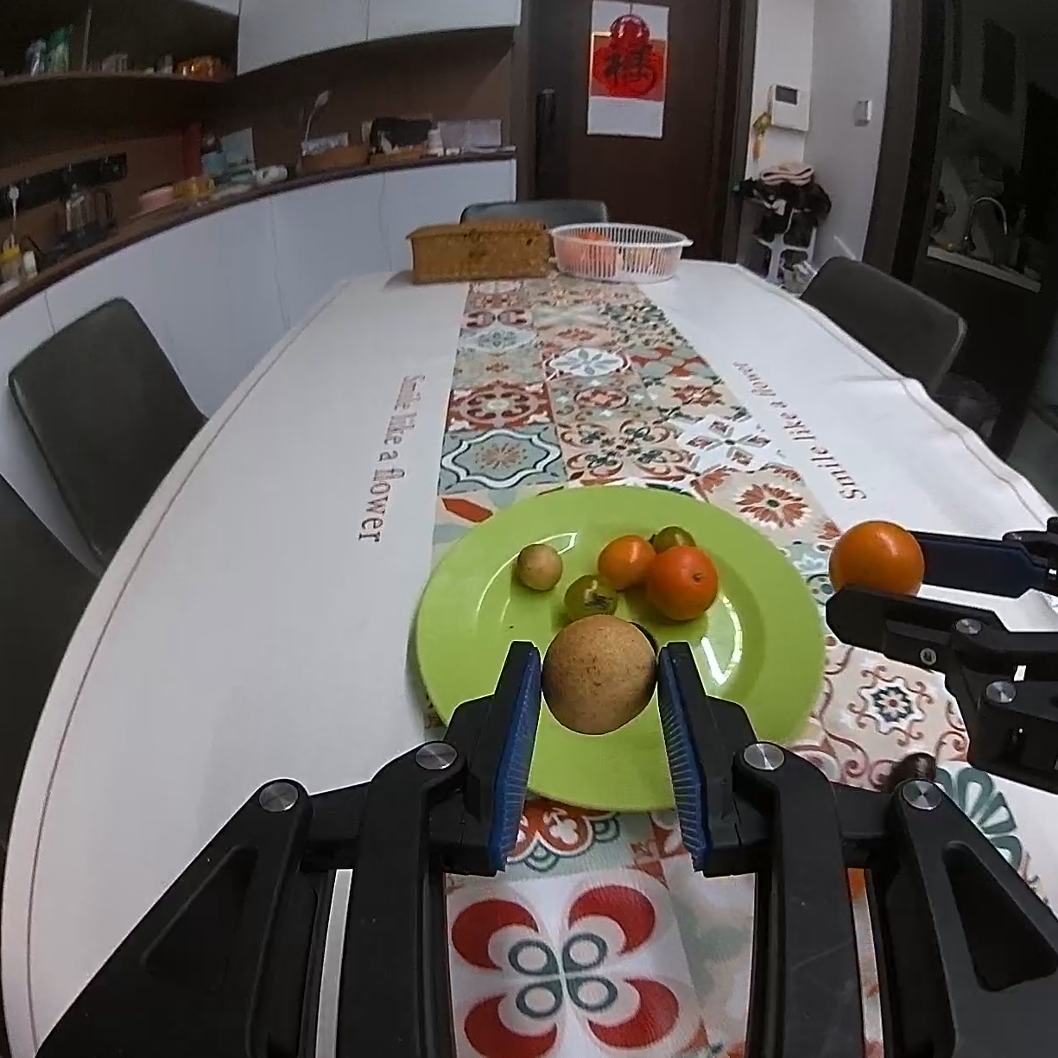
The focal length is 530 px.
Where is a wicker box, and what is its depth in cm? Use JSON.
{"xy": [477, 250], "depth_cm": 84.5}
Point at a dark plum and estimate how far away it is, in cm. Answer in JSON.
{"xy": [914, 768], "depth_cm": 19.9}
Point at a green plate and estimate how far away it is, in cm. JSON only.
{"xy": [467, 626], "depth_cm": 27.3}
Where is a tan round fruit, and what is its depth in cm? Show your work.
Location: (599, 673)
Edges: (598, 615), (598, 733)
Size in pixels = 733 - 615 = 118 px
True size ≈ 2.8 cm
Depth = focal length × true size / size in pixels = 530 × 2.8 / 118 = 12.6 cm
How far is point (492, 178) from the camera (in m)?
1.52
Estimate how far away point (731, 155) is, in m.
1.85
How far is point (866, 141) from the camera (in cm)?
139.4
